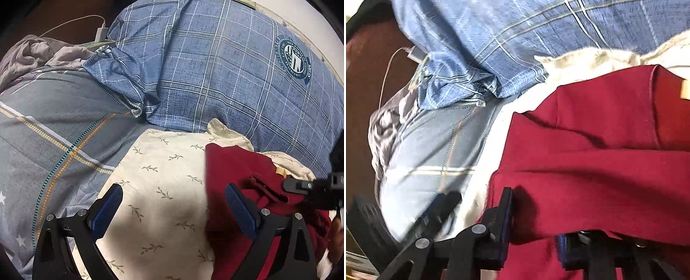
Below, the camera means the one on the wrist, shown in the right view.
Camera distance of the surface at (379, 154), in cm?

45.7 cm

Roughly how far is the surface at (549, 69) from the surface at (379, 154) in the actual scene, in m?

0.528 m

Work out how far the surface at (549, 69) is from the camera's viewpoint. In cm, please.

25.4 cm

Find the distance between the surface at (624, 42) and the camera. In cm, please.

16.6 cm

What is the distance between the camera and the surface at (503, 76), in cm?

36.7 cm

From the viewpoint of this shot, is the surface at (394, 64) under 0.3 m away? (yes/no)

no

